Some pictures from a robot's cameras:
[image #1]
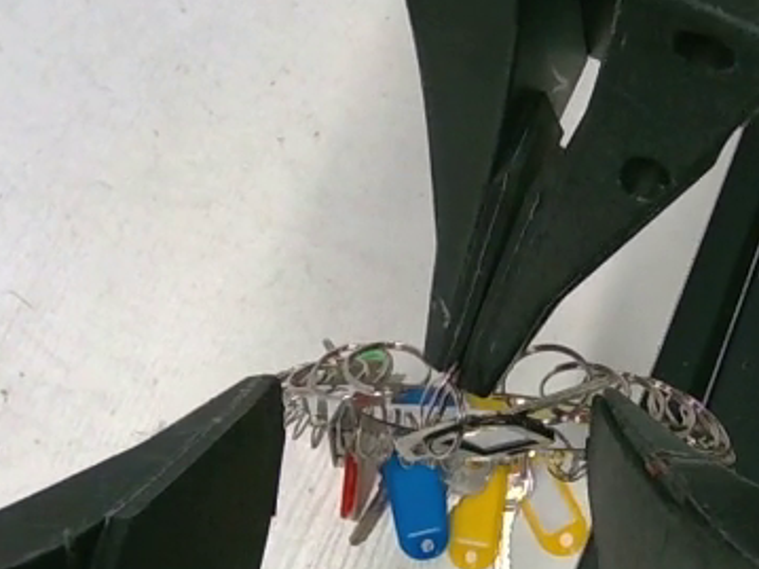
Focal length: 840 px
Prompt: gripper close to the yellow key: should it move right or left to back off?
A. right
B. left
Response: B. left

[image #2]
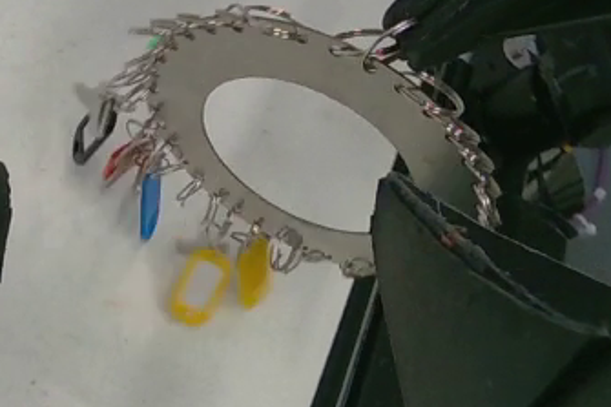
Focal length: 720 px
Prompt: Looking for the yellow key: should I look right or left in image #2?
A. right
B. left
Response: B. left

